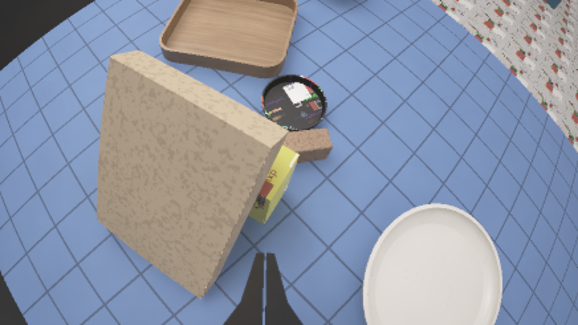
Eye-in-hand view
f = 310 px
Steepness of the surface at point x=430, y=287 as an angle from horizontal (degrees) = 0
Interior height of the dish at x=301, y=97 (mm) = 9
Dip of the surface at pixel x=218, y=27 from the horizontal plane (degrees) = 0
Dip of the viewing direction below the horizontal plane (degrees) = 67
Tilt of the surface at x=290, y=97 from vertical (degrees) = 90
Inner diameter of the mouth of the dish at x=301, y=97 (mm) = 65
